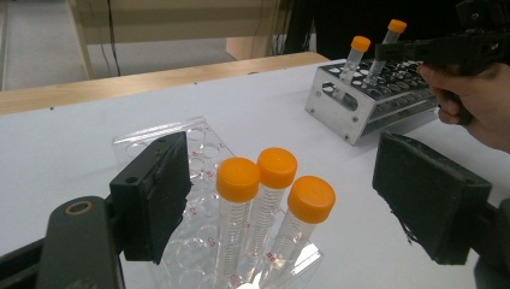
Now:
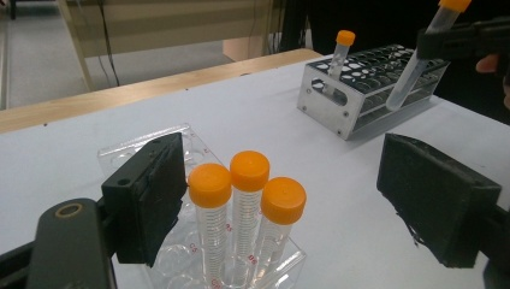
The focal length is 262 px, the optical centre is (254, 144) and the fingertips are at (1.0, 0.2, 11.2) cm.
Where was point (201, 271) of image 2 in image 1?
[214, 266]
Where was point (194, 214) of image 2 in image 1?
[213, 208]
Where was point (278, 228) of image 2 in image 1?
[301, 226]
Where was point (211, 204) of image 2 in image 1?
[237, 198]
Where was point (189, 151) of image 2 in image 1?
[204, 145]
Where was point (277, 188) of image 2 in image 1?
[306, 186]
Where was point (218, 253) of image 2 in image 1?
[235, 248]
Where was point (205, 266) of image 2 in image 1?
[218, 261]
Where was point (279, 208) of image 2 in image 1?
[308, 206]
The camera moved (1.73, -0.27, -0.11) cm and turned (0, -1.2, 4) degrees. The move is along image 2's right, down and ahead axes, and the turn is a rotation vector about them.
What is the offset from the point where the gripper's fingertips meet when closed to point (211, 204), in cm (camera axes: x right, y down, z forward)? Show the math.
Same point in image 1: (237, 198)
Lens distortion: small
Without the rotation = (237, 198) rotated by (0, 1.2, -4) degrees = (246, 199)
Disparity in x = 246 - 211 = 35 px
Pixels from centre = 246 - 254 = -8 px
Depth = (focal length * move right - pixels from centre * move ahead) / disparity = (262 * 1.73 - (-8) * (-0.11)) / 35 = (453.26 - 0.88) / 35 = 452.38 / 35 = 12.9 cm
Right of the camera = (x - centre x) * depth / focal length = (211 - 254) * 12.9 / 262 = -2.1 cm
Down from the camera = (y - centre y) * depth / focal length = (204 - 144) * 12.9 / 262 = 3.0 cm
From the fingertips = (right, down, depth) - fingertips = (-2.1, 3.0, 12.9) - (1.0, 0.2, 11.2) = (-3.1, 2.8, 1.7) cm
Would the fingertips close on that exact spot? no
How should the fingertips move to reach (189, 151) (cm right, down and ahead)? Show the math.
Same point in image 1: (204, 145)
Lens distortion: small
Without the rotation = (204, 145) rotated by (0, 1.2, -4) degrees = (210, 148)
Disparity in x = 210 - 189 = 21 px
Pixels from centre = 210 - 254 = -44 px
Depth = (focal length * move right - pixels from centre * move ahead) / disparity = (262 * 1.73 - (-44) * (-0.11)) / 21 = (453.26 - 4.84) / 21 = 448.42 / 21 = 21.4 cm
Right of the camera = (x - centre x) * depth / focal length = (189 - 254) * 21.4 / 262 = -5.3 cm
Down from the camera = (y - centre y) * depth / focal length = (151 - 144) * 21.4 / 262 = 0.6 cm
From the fingertips = (right, down, depth) - fingertips = (-5.3, 0.6, 21.4) - (1.0, 0.2, 11.2) = (-6.3, 0.4, 10.2) cm
Would the fingertips close on that exact spot? no
